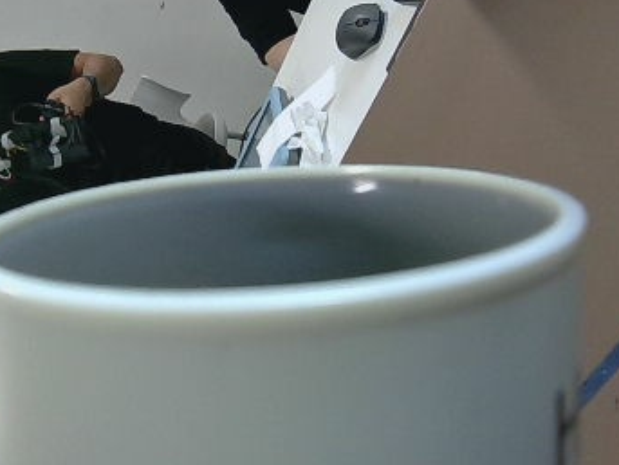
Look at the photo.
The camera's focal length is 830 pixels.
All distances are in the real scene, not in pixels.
[INFO] pixel [293, 130] distance from pixel [260, 426]: 116.2 cm.
[INFO] Euclidean distance pixel [148, 386] to pixel [49, 269]: 5.0 cm.
[INFO] distance pixel [296, 139] to pixel [168, 404]: 110.9 cm.
[INFO] pixel [44, 395] camera depth: 10.5 cm.
